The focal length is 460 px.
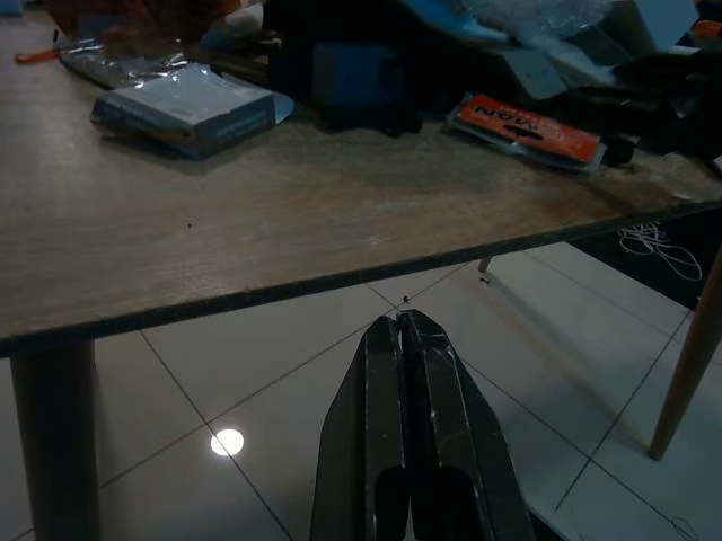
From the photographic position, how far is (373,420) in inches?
2.80

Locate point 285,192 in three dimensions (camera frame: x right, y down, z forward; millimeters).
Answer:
(-47, -44, 262)

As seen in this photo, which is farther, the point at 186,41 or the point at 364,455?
the point at 186,41

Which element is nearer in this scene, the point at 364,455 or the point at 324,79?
the point at 364,455

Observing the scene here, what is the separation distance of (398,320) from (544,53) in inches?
14.94

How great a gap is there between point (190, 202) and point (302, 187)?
6.3cm

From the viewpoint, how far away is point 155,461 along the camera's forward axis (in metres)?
0.903

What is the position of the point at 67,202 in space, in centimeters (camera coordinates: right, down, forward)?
(-14.6, -3.3, 22.3)

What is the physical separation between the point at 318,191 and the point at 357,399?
0.205 metres

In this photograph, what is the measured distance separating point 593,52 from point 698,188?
0.159m

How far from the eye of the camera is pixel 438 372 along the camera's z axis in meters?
0.079

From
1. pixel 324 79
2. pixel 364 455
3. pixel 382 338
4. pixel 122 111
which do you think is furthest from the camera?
pixel 324 79

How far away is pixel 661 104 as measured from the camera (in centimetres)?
31.5

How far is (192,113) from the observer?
274mm

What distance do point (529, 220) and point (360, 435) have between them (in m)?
0.236

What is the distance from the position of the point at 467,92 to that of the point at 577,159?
11.5cm

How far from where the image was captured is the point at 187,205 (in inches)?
9.32

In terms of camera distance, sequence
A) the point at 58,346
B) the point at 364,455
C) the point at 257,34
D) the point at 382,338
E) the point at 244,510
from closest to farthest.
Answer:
the point at 364,455 < the point at 382,338 < the point at 58,346 < the point at 257,34 < the point at 244,510

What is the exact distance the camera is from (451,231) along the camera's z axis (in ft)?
0.834

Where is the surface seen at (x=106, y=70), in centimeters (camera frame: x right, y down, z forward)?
(-20.7, -15.8, 36.3)

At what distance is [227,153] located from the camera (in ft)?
0.951

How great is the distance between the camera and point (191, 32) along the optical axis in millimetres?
440
